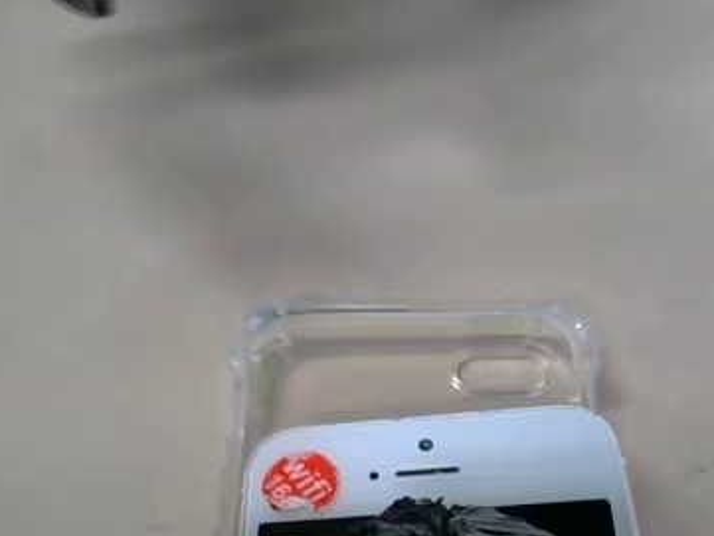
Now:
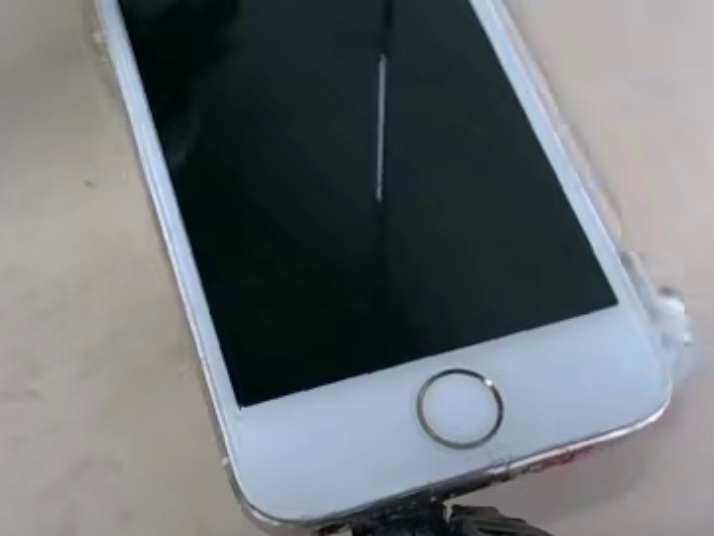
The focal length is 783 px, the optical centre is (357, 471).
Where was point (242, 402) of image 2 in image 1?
moved
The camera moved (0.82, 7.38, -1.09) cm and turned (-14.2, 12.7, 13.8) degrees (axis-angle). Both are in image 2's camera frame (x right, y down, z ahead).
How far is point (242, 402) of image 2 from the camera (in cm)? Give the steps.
Same point in image 1: it moved, so can't triangulate
Depth ≈ 9.9 cm
